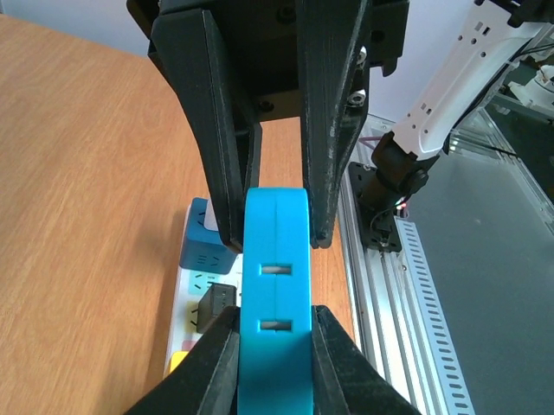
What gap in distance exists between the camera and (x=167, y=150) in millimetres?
539

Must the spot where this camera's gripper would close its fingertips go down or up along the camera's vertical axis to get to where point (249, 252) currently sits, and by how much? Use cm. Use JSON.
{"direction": "up", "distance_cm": 2.2}

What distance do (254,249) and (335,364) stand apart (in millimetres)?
31

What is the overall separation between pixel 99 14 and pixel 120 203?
17.81 inches

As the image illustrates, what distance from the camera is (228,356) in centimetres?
7.1

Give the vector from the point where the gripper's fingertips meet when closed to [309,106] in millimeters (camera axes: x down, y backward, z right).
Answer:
(-62, -3, 10)

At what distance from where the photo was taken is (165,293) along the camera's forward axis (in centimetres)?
39.1

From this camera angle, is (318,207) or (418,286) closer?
(318,207)

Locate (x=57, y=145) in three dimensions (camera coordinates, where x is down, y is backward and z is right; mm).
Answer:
(-84, -474, -306)

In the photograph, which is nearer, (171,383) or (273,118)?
(171,383)

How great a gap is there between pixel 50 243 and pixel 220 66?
374 millimetres

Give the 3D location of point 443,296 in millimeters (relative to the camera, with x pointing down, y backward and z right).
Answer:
(143, -527, 265)

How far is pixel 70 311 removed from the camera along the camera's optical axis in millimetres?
346

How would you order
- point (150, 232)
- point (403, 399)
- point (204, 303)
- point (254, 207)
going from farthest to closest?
point (150, 232), point (204, 303), point (254, 207), point (403, 399)

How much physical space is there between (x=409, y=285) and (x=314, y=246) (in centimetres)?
47.1

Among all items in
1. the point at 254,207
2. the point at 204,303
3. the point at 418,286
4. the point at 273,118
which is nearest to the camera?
the point at 254,207

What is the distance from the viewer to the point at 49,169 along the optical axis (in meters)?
0.445

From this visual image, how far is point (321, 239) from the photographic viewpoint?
0.099 metres

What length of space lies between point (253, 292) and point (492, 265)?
2.220ft

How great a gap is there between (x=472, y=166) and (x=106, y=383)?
87.6 centimetres

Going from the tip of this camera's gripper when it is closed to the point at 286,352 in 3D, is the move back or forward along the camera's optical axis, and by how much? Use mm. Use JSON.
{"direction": "back", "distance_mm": 21}

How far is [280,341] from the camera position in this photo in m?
0.074

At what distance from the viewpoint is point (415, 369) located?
1.410 feet

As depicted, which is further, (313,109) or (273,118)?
(273,118)

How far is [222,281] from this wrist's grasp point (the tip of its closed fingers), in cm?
30.8

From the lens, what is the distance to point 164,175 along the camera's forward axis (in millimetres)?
504

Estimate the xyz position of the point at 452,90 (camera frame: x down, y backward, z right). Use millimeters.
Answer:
(-141, -412, 218)
